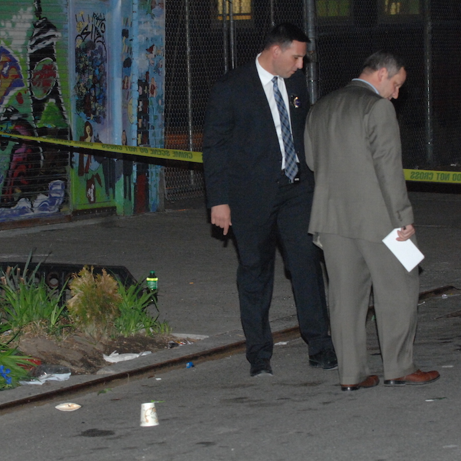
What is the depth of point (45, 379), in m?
12.43
